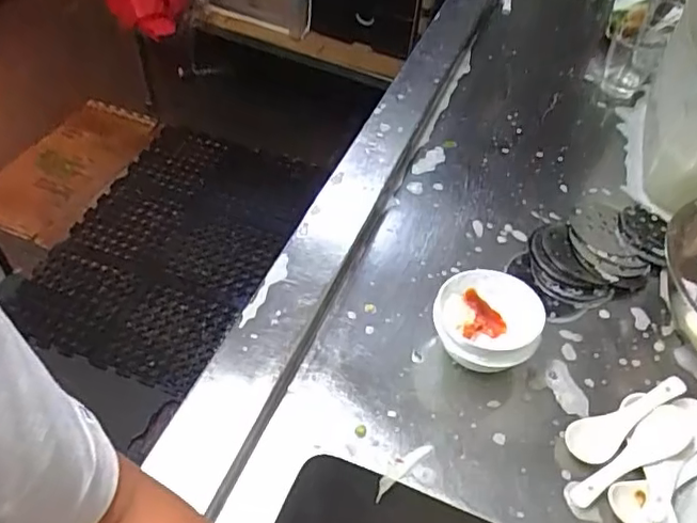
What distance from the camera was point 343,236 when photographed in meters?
0.873

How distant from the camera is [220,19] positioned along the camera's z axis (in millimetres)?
2138

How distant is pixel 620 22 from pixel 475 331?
75.5 cm

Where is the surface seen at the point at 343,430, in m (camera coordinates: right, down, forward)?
(-0.005, 0.164, 0.594)

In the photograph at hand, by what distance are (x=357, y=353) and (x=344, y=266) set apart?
110 mm

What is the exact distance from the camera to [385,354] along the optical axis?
664mm

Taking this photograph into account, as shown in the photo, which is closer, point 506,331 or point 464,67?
point 506,331

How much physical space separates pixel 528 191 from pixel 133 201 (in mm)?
1602

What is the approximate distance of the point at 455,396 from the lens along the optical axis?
0.631 metres

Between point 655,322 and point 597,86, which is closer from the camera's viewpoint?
point 655,322

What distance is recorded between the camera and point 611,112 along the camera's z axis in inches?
40.15

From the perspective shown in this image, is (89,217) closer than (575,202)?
No

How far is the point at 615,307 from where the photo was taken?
715 mm

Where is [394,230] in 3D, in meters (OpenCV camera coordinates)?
(0.060, -0.041, 0.793)

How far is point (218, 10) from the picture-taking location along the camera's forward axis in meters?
2.115

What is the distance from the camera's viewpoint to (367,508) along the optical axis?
0.775 metres

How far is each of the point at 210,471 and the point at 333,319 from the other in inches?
7.85

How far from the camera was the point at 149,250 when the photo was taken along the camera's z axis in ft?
6.431

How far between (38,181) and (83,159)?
0.739ft

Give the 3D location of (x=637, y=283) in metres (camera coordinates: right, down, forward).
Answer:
(0.351, 0.027, 0.733)

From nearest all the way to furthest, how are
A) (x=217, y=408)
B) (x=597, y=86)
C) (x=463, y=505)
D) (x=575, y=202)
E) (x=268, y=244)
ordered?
(x=463, y=505) → (x=217, y=408) → (x=575, y=202) → (x=597, y=86) → (x=268, y=244)

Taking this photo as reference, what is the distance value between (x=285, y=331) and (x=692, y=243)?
0.500 metres

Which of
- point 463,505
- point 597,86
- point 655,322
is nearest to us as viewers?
point 463,505
